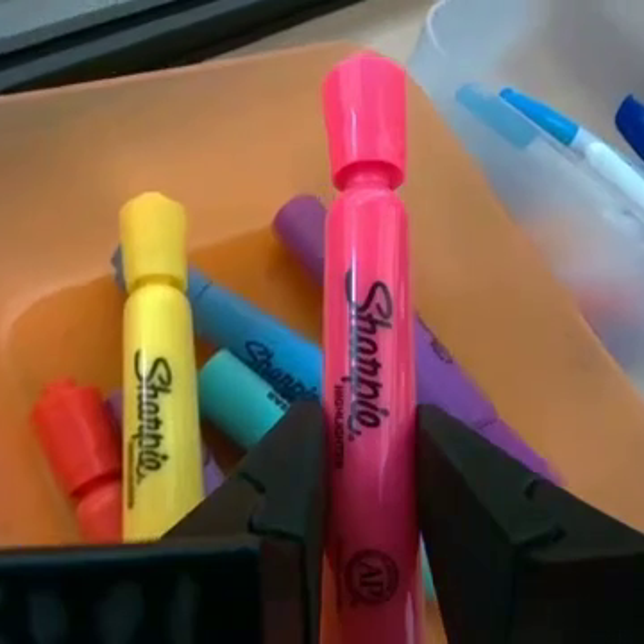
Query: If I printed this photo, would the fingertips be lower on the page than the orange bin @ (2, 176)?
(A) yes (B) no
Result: A
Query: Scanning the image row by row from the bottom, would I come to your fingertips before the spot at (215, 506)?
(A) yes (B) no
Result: B
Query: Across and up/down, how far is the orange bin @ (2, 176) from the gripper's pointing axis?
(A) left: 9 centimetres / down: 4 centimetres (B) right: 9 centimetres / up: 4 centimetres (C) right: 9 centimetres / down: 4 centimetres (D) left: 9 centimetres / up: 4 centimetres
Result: D
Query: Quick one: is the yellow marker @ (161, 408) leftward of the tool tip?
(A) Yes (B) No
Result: A
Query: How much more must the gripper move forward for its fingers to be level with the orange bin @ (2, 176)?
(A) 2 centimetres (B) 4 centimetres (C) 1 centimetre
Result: B
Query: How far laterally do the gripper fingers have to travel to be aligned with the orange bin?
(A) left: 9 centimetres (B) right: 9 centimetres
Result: A
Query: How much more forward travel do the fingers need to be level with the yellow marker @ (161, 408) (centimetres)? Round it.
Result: 2 centimetres
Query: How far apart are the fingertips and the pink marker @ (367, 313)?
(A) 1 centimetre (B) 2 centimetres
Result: B
